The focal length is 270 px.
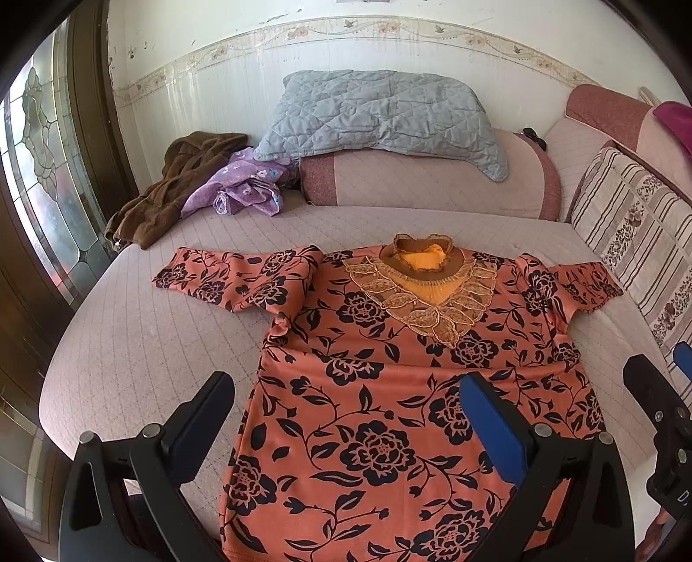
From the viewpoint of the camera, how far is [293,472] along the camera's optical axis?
22.7cm

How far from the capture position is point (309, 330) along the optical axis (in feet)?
1.20

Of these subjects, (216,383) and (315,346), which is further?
(315,346)

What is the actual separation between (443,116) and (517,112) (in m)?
0.49

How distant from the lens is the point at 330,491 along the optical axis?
212mm

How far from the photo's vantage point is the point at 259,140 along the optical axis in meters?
0.83

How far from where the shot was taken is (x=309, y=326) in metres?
0.37

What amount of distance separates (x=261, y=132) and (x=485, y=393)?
1.04 metres

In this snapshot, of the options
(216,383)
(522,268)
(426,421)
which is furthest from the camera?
(522,268)

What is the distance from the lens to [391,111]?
0.51 meters

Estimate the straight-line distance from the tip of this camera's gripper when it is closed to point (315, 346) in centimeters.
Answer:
22.0

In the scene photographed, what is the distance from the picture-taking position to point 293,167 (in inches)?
26.94

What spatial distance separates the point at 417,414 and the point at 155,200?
0.81m

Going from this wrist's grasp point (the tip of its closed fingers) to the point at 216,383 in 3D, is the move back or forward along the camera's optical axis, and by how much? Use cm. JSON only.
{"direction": "back", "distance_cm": 3.8}

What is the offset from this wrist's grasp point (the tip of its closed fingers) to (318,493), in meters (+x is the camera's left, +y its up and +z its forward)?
(0.026, -0.161, 0.080)

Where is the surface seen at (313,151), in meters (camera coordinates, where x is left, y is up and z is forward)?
(0.076, 0.350, 0.571)

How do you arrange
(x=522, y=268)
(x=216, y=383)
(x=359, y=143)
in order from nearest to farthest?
(x=216, y=383)
(x=522, y=268)
(x=359, y=143)

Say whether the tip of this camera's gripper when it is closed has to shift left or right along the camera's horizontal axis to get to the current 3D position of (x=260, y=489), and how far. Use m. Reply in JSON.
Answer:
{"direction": "left", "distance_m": 0.087}

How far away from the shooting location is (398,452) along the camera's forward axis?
0.24 metres

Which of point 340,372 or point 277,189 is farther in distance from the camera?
point 277,189

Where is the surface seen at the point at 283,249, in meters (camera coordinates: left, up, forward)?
(0.122, 0.094, 0.515)

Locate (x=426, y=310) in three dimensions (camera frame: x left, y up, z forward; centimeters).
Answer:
(-12.3, -2.0, 38.9)

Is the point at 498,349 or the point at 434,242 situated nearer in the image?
the point at 498,349

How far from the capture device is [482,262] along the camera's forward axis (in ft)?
1.51

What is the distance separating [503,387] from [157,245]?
0.78 metres

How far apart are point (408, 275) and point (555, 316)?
0.27 metres

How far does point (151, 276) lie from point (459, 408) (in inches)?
24.54
